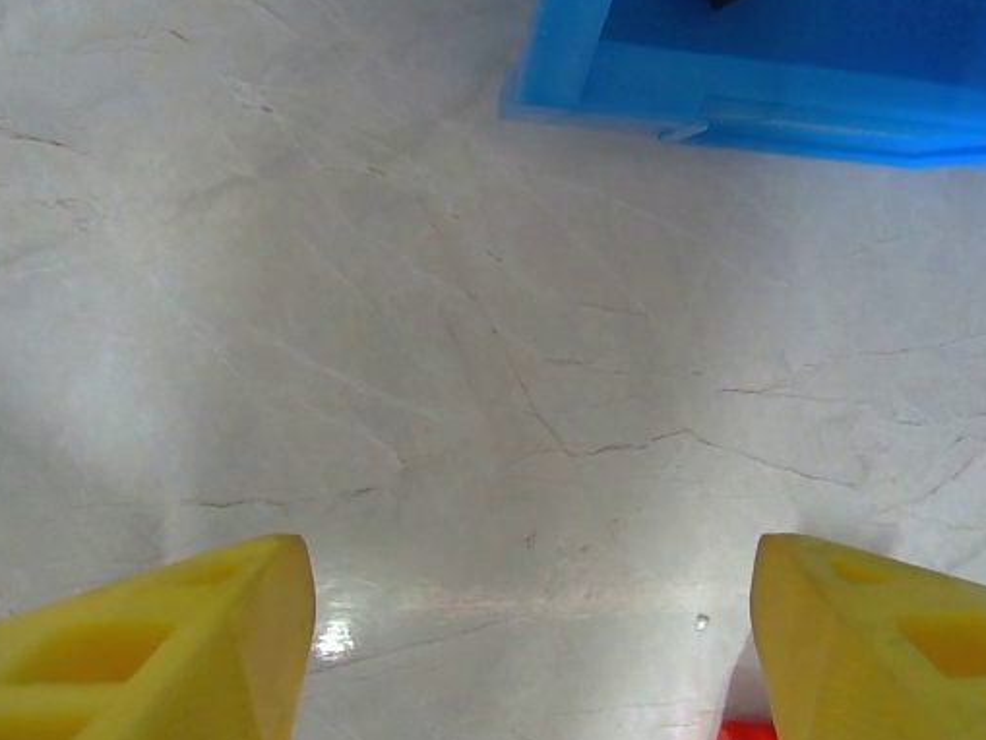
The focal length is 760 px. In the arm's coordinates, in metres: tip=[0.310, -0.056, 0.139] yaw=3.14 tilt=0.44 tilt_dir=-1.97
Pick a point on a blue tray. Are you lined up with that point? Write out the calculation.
Blue tray: at (969, 24)
Where the gripper would land: (451, 392)
Error right in the picture ~ 0.151 m
Error up in the picture ~ 0.104 m
Picture right, in the arm's axes = (cos(yaw), sin(yaw)) = (cos(3.14), sin(3.14)) = (-1.000, 0.002)
Picture up, in the arm's axes = (-sin(yaw), cos(yaw)) = (-0.002, -1.000)
Move = error right * picture right + error up * picture up = 0.151 * (-1.000, 0.002) + 0.104 * (-0.002, -1.000) = (-0.151, -0.104) m
New position = tip + move = (0.310, -0.056) + (-0.151, -0.104) = (0.159, -0.160) m
Length of the move = sqrt((-0.151)**2 + (-0.104)**2) = 0.183 m
Lined up (within 0.02 m)? 0.183 >= 0.02, so no
